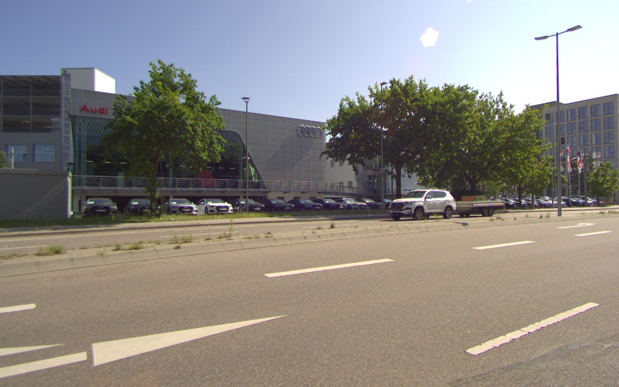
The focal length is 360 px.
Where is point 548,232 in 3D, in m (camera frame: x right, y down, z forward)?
(8.38, 1.31, 12.55)

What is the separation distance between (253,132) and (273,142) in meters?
2.90

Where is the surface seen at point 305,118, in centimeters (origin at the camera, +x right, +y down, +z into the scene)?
(-49, -982, 4870)

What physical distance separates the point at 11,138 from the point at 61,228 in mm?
65751

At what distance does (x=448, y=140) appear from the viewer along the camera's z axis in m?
27.7

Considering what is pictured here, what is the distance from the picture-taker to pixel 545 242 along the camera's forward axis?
406 inches

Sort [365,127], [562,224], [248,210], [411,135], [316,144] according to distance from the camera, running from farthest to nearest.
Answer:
1. [316,144]
2. [365,127]
3. [411,135]
4. [248,210]
5. [562,224]

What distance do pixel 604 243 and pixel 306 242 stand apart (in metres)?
8.51

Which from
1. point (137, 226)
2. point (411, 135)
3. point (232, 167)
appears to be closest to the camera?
point (137, 226)

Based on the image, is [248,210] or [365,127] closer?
[248,210]

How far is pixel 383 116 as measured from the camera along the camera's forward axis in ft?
95.4

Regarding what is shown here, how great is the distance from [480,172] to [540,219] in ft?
58.5

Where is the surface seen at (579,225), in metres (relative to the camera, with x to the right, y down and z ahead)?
(11.16, 1.29, 14.80)

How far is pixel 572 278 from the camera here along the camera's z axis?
6.12 meters

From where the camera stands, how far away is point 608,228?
46.8ft

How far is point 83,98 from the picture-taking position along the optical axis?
34.8m

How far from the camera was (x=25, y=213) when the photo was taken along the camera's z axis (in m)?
19.7

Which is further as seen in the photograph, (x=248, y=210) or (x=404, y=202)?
(x=248, y=210)

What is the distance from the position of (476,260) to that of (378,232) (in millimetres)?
4330

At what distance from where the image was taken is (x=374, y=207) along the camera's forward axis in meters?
30.9

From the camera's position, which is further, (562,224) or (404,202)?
(404,202)

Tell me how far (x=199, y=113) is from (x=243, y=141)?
24.1 metres

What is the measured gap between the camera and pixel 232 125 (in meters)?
43.0
